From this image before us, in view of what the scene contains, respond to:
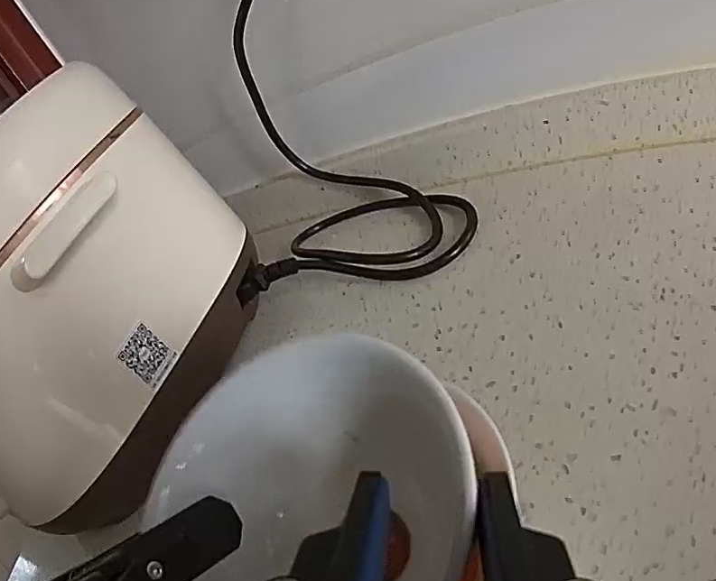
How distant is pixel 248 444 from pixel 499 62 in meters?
0.228

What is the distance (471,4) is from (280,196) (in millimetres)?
209

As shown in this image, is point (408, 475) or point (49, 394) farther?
point (49, 394)

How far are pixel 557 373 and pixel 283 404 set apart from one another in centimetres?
10.0

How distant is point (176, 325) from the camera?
315 millimetres

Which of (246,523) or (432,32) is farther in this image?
(432,32)

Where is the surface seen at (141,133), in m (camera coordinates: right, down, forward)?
(-0.143, -0.105, 0.337)

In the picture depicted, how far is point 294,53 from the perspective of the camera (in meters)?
0.327

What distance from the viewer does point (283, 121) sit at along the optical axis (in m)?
0.373

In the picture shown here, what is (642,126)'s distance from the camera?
24.7cm

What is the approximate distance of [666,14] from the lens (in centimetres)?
21.0

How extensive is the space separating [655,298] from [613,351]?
0.096ft

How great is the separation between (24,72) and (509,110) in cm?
44.3

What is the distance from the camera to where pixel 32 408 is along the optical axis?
249 mm

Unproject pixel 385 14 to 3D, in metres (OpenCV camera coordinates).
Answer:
(0.011, -0.153, 0.282)

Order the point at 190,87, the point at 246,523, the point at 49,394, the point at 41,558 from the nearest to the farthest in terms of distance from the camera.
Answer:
the point at 246,523
the point at 49,394
the point at 41,558
the point at 190,87

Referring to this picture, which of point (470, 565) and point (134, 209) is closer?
point (470, 565)

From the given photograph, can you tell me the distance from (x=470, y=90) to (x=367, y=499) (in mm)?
251

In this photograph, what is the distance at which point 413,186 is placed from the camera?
34.5 centimetres

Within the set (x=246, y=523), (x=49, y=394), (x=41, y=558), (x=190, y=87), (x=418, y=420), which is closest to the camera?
(x=418, y=420)

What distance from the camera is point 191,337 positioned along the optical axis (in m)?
0.325

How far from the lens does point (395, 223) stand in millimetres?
338

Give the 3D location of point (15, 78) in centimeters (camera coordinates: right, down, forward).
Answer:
(-33.0, -20.7, 43.0)
